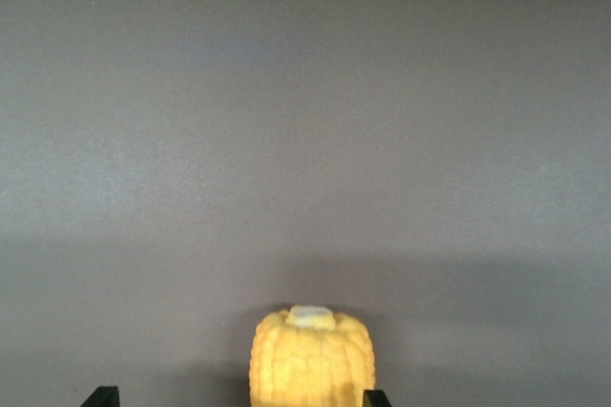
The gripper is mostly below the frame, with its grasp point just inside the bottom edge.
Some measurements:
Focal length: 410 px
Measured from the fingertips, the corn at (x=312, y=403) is 2.8 centimeters away.
